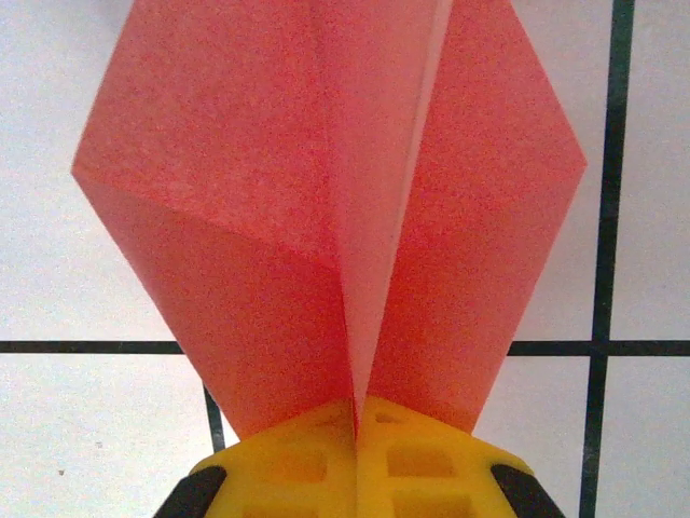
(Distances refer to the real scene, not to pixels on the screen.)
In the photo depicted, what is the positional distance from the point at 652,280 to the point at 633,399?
3.0 cm

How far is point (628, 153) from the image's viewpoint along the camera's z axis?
0.09 metres

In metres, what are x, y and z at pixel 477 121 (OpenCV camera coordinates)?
(0.024, -0.026, 0.077)

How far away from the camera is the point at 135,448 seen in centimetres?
12.7

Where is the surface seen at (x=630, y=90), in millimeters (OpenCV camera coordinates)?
(58, -35, 86)

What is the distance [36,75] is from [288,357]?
0.10 metres

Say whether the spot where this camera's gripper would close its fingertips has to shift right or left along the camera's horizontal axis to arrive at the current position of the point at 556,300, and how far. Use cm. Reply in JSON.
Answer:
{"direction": "right", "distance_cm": 4.7}

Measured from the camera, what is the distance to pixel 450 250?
7.9 cm

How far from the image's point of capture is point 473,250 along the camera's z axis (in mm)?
79

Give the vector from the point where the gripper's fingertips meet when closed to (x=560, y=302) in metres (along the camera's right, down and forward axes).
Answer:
(0.048, -0.025, 0.005)

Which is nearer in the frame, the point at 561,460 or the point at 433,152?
the point at 433,152

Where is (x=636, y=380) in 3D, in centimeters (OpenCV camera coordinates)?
(6.9, 2.8, 10.0)

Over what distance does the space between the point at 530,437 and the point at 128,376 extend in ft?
0.36

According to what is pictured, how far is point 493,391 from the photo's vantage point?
4.17 inches

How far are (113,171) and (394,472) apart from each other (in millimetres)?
66

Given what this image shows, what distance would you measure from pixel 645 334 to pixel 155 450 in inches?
5.32

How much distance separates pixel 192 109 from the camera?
0.222 feet

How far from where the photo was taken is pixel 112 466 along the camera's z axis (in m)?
0.13

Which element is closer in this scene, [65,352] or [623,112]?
[623,112]

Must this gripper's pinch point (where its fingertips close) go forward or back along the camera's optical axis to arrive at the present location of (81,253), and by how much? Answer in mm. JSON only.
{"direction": "forward", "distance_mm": 21}

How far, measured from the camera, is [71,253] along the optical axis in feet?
0.38

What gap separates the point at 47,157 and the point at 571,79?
126 millimetres

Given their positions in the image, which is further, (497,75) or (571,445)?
(571,445)

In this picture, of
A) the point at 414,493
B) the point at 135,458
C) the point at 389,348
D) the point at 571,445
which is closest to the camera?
the point at 414,493

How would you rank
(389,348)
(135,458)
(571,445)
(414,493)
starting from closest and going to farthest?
(414,493) → (389,348) → (571,445) → (135,458)

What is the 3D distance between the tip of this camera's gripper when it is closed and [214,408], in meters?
0.05

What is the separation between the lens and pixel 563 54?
0.09 metres
